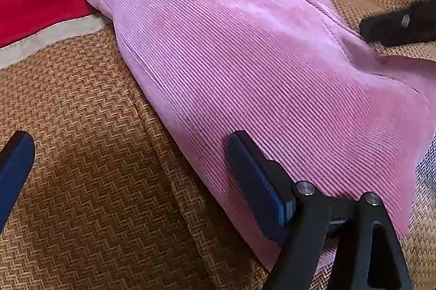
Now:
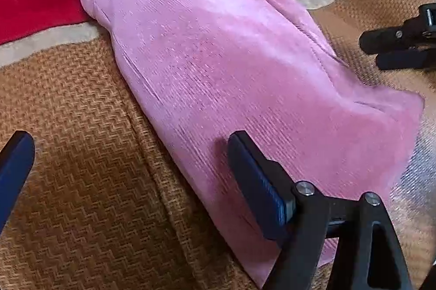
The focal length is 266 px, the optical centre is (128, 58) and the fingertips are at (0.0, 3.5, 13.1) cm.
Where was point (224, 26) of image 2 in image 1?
[227, 3]
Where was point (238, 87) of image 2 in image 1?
[243, 66]
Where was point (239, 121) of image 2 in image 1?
[246, 103]
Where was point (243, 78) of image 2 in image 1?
[248, 57]
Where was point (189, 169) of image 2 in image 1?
[195, 157]
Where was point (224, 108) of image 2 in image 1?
[229, 90]
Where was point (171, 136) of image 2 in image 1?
[175, 123]
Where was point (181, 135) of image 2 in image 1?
[185, 121]
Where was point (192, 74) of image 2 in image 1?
[194, 55]
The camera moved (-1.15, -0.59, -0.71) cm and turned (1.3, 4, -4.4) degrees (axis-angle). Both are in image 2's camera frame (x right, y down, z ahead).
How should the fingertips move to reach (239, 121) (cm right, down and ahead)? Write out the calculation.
Same point in image 1: (246, 103)
Lens distortion: too large to triangulate
Depth by eye ≈ 11.7 cm
Right of the camera ≈ 5.3 cm
Down from the camera ≈ 3.0 cm
Offset = (right, down, depth) − fingertips = (5.3, 3.0, 11.7) − (0.0, 3.5, 13.1) = (5.3, -0.5, -1.4) cm
If I closed now, would that point be between the fingertips? no
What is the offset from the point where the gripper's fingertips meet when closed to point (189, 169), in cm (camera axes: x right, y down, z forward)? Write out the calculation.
Same point in image 1: (195, 157)
Lens distortion: significant, but it mostly cancels in the depth
Without the rotation = (195, 157) rotated by (-1.3, -4, 4.4) degrees = (168, 167)
Shift in x = 168 − 189 = -21 px
Pixels from centre = 168 − 128 = 40 px
Depth = (focal length × move right − pixels from centre × move ahead) / shift = (266 × (-1.15) − 40 × (-0.71)) / (-21) = (-305.9 − (-28.4)) / (-21) = -277.5 / (-21) = 13.2 cm
Right of the camera ≈ 3.3 cm
Down from the camera ≈ 6.0 cm
Offset = (right, down, depth) − fingertips = (3.3, 6.0, 13.2) − (0.0, 3.5, 13.1) = (3.3, 2.5, 0.1) cm
If I closed now, would that point be between the fingertips? no
